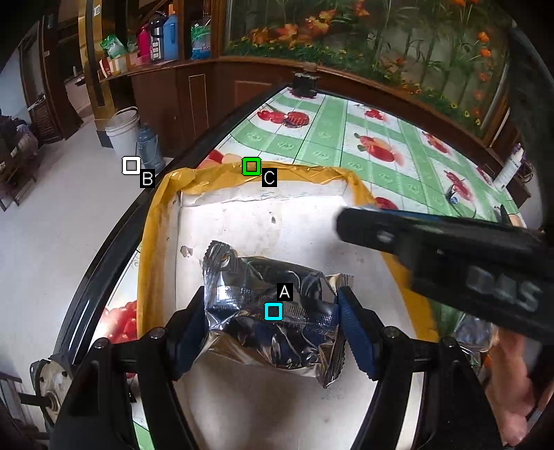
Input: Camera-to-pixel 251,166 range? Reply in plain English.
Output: From the lens, pixel 251,166 is about 0.186 m away.
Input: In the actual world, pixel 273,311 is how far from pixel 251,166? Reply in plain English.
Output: The actual distance between pixel 273,311 and pixel 251,166 is close to 0.136 m.
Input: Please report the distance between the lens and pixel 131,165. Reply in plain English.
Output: The distance between the camera and pixel 131,165 comes out to 1.353 m.
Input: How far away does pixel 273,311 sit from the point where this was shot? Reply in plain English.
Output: In camera coordinates, pixel 273,311 has a depth of 0.093 m.
